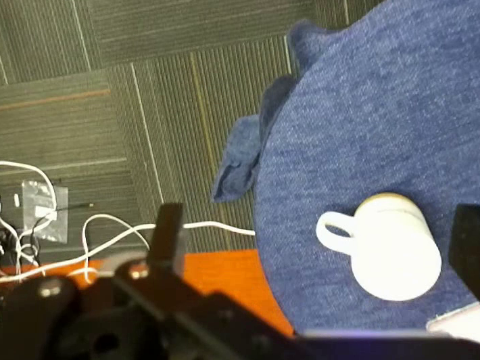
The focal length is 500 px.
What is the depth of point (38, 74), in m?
1.508
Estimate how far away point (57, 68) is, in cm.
148.9
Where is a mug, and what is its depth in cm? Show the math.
Position in the image: (389, 243)
Edges: (360, 205), (403, 300)
Size in the image = sqrt((403 - 360)^2 + (300 - 205)^2) = 104 px
Physical size: about 11.5 cm
Depth = focal length * physical size / size in the image = 500 * 11.5 / 104 = 55.3 cm
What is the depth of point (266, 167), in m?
0.638
